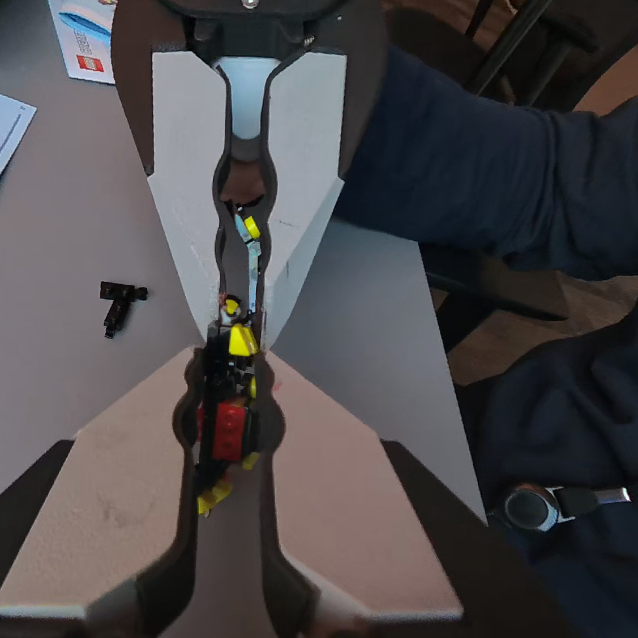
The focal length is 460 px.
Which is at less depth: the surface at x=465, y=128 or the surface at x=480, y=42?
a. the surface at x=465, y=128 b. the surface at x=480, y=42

a

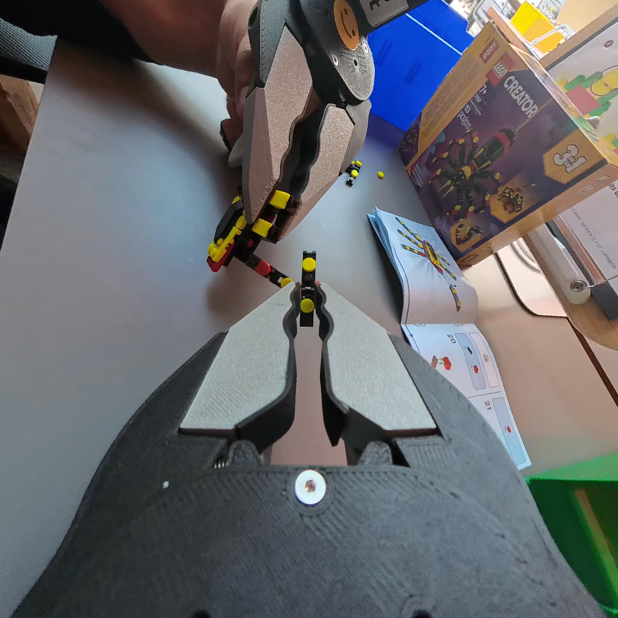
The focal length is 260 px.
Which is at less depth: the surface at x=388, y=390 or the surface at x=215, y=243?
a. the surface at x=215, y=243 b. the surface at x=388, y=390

b

